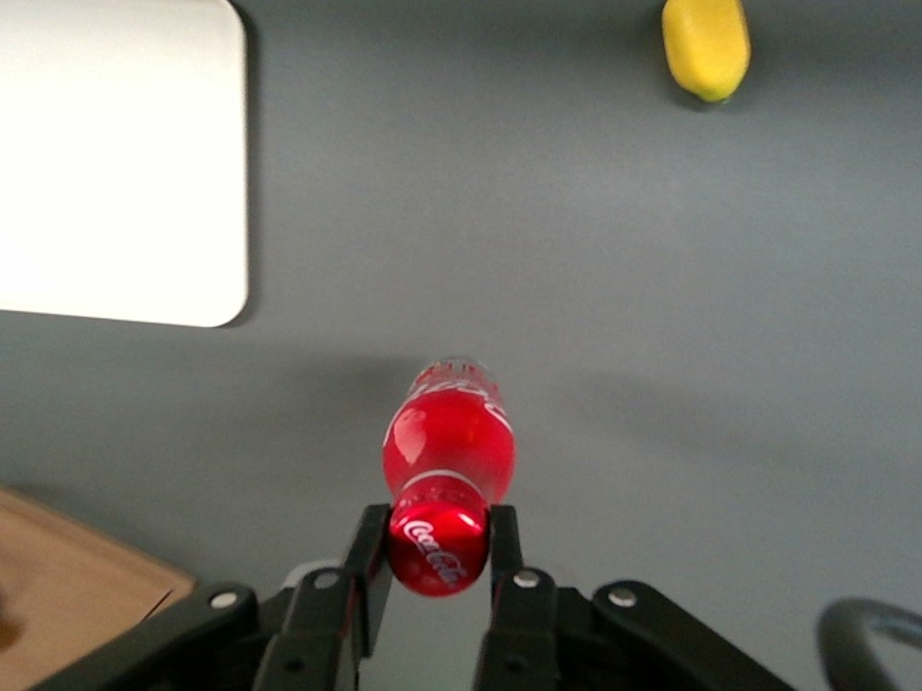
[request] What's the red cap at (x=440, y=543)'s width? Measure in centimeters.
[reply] 2.4 centimeters
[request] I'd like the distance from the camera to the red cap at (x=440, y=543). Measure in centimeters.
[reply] 13.6 centimeters
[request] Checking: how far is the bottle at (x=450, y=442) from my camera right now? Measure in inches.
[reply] 7.0 inches
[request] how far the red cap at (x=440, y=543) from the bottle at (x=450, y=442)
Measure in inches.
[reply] 1.8 inches
